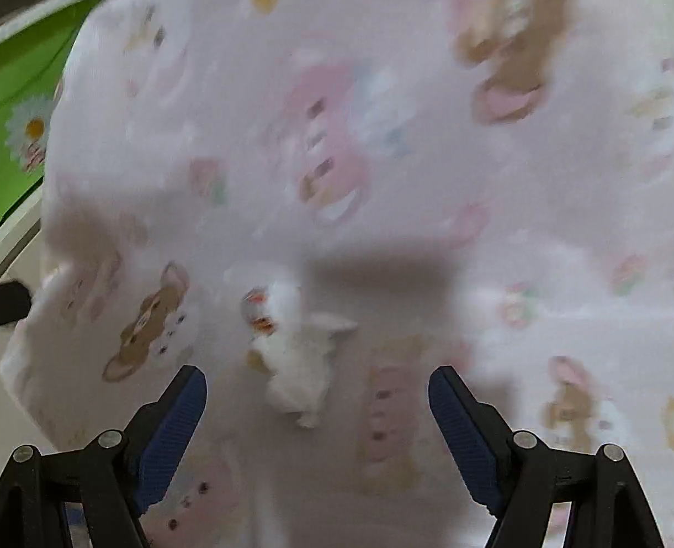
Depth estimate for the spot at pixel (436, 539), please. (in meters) Around 0.112 m.
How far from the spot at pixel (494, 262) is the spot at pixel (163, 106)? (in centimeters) Around 20.4 cm.
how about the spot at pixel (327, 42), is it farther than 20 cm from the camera Nope.
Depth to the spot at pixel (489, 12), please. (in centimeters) Around 9.1 cm.
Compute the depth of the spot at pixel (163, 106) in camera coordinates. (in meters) Around 0.156 m.
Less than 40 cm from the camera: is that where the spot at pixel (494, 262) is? Yep.
